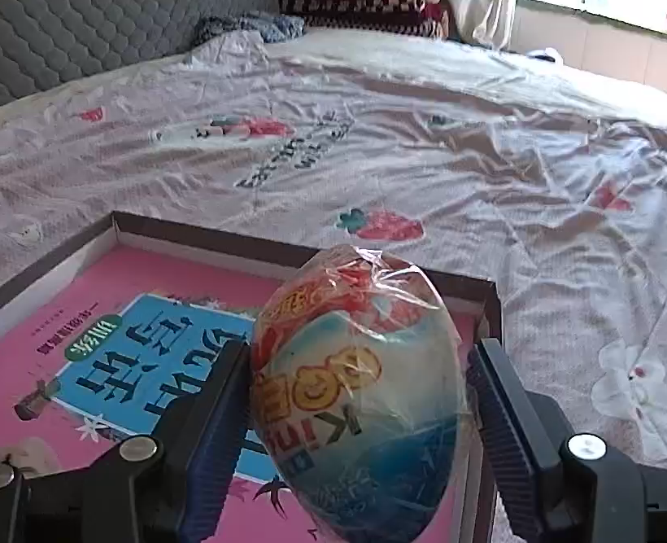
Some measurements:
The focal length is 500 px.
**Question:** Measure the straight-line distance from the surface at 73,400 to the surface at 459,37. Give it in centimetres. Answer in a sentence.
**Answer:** In the real scene, the surface at 73,400 and the surface at 459,37 are separated by 250.3 cm, point to point.

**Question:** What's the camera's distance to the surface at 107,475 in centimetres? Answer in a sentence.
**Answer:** Seen from the camera, the surface at 107,475 lies at a depth of 6.9 cm.

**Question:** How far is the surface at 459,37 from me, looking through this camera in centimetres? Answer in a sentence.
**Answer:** The z-distance from the camera to the surface at 459,37 is 227.1 cm.

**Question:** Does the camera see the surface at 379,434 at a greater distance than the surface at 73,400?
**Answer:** No

